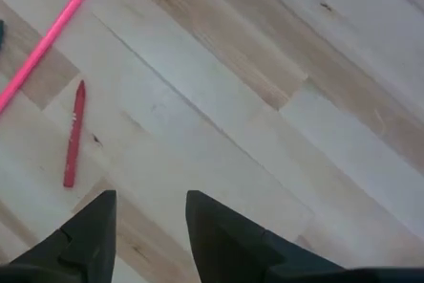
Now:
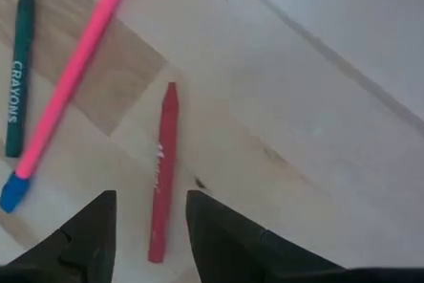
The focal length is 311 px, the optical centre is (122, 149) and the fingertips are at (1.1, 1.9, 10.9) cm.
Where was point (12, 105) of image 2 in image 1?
out of view
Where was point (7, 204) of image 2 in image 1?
out of view
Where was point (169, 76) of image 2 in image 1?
[81, 78]
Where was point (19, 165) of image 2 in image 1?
out of view
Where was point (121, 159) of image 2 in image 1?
[49, 123]
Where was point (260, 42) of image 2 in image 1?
[129, 67]
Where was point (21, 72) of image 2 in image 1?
out of view
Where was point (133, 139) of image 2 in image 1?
[57, 113]
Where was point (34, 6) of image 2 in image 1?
[3, 33]
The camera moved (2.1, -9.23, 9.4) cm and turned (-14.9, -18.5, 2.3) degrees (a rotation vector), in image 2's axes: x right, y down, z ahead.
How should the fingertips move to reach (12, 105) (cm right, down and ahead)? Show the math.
Same point in image 1: out of view, so can't triangulate
Estimated depth ≈ 16.1 cm
Right of the camera = (x - centre x) · depth / focal length = (12 - 122) · 16.1 / 311 = -5.7 cm
Down from the camera = (y - centre y) · depth / focal length = (105 - 149) · 16.1 / 311 = -2.3 cm
From the fingertips = (right, down, depth) - fingertips = (-5.7, -2.3, 16.1) - (1.1, 1.9, 10.9) = (-6.8, -4.2, 5.2) cm
Is that point where the fingertips would close? no
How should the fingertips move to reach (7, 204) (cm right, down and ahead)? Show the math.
Same point in image 1: out of view, so can't triangulate
Estimated depth ≈ 17.3 cm
Right of the camera = (x - centre x) · depth / focal length = (7 - 122) · 17.3 / 311 = -6.4 cm
Down from the camera = (y - centre y) · depth / focal length = (204 - 149) · 17.3 / 311 = 3.1 cm
From the fingertips = (right, down, depth) - fingertips = (-6.4, 3.1, 17.3) - (1.1, 1.9, 10.9) = (-7.5, 1.2, 6.4) cm
Is that point where the fingertips would close? no
